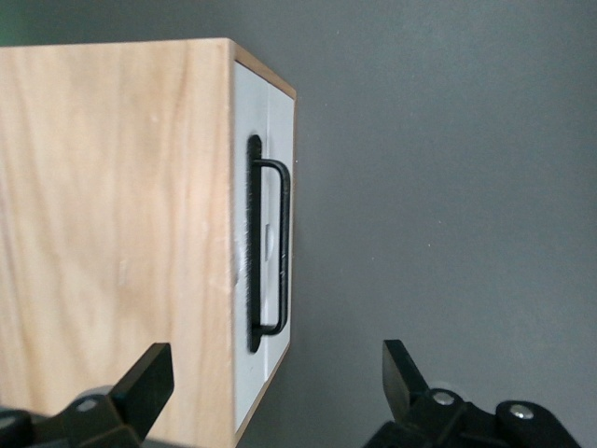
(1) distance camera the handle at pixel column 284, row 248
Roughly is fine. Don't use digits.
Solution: thirty-six centimetres
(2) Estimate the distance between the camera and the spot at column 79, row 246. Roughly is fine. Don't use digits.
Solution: thirty-one centimetres
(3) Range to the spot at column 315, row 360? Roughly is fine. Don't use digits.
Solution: fifty-one centimetres
